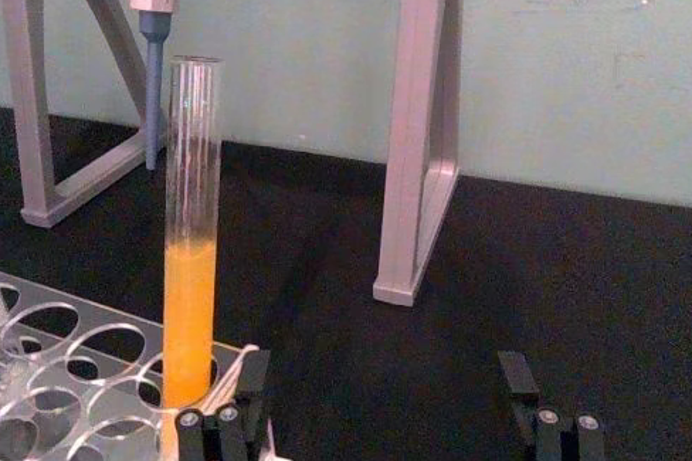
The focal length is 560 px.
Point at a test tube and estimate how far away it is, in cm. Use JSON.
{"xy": [193, 145], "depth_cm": 19.4}
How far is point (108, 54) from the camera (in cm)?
54.8
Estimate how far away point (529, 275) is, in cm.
36.4
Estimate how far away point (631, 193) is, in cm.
44.5
